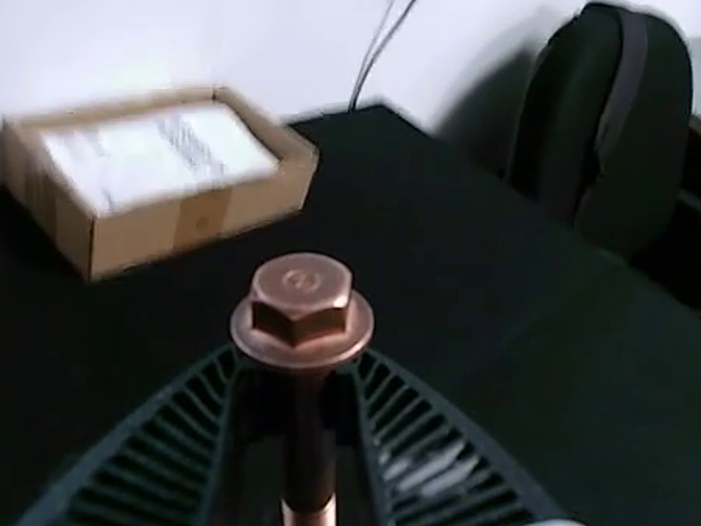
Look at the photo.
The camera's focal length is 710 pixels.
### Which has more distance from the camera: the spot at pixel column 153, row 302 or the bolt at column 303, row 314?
the spot at pixel column 153, row 302

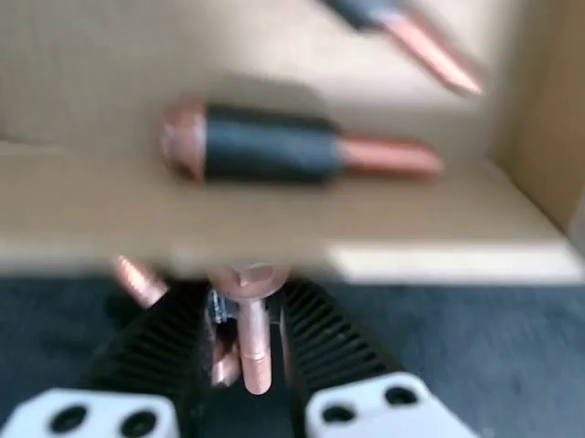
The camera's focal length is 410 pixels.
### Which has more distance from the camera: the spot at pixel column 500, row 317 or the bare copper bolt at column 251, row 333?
the spot at pixel column 500, row 317

